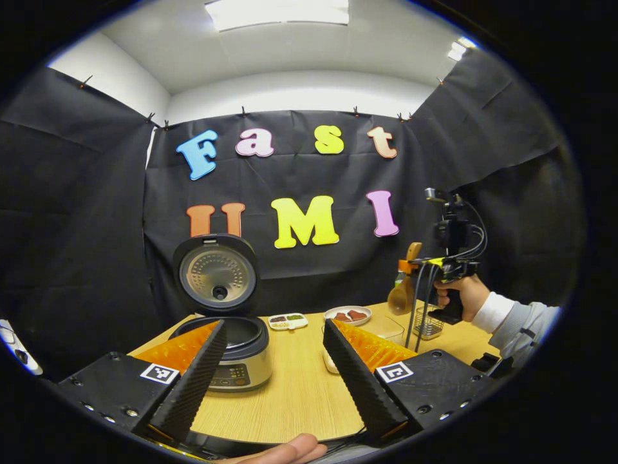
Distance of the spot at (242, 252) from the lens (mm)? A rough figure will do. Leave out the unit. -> 467
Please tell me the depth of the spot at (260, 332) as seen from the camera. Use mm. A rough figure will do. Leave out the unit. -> 384
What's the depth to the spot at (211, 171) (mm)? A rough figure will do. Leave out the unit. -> 1015
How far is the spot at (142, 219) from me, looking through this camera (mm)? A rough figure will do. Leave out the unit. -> 853
